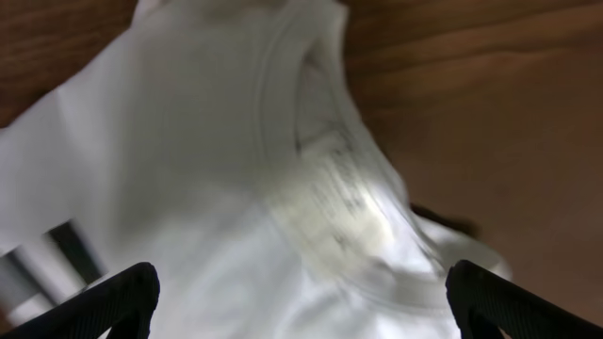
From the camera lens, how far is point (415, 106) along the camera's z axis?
174 millimetres

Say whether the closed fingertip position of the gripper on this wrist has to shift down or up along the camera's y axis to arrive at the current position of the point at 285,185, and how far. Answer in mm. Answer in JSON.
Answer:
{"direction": "up", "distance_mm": 25}

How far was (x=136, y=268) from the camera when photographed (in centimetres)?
8.6

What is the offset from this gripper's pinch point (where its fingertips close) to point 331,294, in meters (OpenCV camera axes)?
(0.018, 0.041, 0.089)

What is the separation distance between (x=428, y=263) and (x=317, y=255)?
0.220 feet

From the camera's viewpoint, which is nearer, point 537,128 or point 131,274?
point 131,274

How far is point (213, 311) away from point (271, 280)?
0.040m

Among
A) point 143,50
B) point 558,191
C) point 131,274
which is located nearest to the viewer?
point 131,274

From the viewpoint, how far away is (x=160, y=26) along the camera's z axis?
6.34 inches

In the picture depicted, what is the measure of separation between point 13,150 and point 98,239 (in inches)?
2.58

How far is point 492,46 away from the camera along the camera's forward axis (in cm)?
17.2

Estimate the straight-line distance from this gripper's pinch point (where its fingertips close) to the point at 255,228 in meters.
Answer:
0.086

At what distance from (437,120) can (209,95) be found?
129 mm

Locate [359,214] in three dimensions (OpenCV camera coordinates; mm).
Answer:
(33, 26, 178)

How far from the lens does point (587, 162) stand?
184mm

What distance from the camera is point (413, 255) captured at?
0.183 meters

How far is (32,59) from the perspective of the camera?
16.0 cm

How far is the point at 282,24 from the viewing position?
0.165 m

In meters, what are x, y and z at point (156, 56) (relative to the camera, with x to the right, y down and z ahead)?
(-0.078, -0.061, 0.162)

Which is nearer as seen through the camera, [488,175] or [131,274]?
[131,274]

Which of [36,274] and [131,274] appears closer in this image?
[131,274]

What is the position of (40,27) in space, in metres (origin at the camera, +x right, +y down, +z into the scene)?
(-0.137, -0.074, 0.158)

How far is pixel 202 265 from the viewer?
17.8 centimetres

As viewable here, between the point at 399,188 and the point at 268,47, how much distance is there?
4.25 inches

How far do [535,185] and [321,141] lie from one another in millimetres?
134

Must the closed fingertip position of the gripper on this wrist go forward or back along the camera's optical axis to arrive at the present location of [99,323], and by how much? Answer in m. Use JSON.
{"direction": "back", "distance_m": 0.026}

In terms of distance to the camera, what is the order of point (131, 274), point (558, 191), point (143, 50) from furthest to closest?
point (558, 191)
point (143, 50)
point (131, 274)
